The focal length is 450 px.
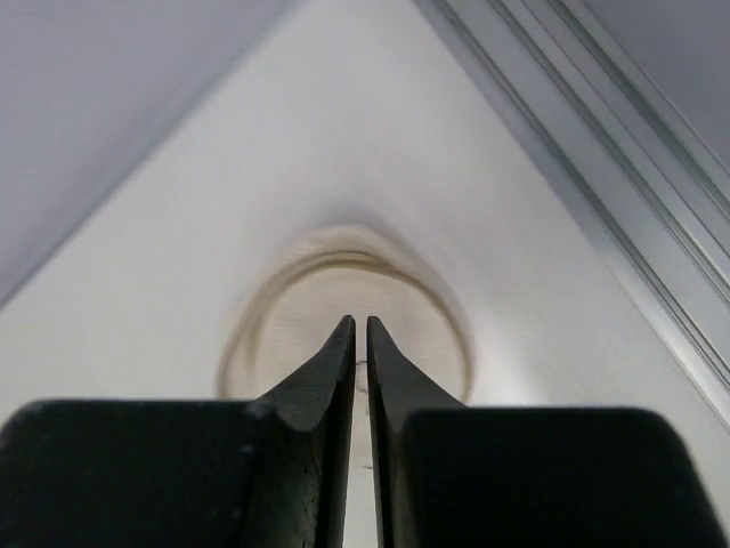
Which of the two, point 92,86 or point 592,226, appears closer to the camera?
point 592,226

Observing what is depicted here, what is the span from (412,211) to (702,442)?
0.24 meters

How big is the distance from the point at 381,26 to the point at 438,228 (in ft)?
0.55

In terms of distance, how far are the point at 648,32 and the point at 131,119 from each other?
0.41m

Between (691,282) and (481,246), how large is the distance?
134 mm

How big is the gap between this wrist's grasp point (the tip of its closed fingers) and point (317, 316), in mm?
232

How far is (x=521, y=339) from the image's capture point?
31.9 cm

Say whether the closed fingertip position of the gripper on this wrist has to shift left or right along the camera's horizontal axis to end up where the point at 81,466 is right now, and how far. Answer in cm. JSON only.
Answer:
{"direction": "left", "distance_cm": 1.7}

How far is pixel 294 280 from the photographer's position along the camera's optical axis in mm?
385

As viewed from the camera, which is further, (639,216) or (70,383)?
(70,383)

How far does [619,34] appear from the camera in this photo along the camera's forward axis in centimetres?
29.3

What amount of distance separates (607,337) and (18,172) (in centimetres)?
48.5

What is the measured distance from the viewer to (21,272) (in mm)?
498

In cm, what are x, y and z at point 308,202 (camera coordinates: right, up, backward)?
(-4.9, 6.0, -37.9)

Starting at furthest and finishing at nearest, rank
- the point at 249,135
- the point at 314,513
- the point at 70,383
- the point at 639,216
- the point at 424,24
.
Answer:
1. the point at 70,383
2. the point at 249,135
3. the point at 424,24
4. the point at 639,216
5. the point at 314,513

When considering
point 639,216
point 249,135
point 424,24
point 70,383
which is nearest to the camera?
point 639,216

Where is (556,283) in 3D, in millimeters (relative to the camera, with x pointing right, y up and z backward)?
(132, -7, -310)

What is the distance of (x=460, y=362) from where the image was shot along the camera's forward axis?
335 mm

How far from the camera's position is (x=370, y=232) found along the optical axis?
35.9 cm

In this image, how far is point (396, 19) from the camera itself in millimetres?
349

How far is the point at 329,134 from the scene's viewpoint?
1.217ft

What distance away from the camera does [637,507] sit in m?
0.03

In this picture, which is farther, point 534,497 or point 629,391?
point 629,391

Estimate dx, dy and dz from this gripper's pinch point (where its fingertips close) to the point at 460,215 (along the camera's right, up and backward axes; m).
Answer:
(0.073, 0.061, -0.184)

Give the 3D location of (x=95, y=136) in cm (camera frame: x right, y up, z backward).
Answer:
(-23.9, 12.0, -38.9)

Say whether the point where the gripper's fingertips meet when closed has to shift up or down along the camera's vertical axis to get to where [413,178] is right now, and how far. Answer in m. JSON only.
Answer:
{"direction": "up", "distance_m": 0.091}

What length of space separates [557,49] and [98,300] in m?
0.49
